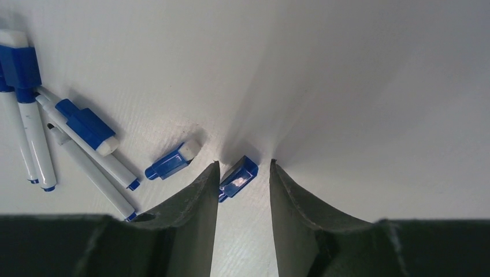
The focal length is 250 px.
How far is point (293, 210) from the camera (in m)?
0.08
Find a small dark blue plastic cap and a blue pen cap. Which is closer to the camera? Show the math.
Small dark blue plastic cap: pixel (135, 184), depth: about 17.0 cm
Blue pen cap: pixel (175, 160), depth: about 14.8 cm
Depths: 14.8 < 17.0
Answer: blue pen cap
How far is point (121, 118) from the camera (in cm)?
15.6
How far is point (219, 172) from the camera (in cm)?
13.5
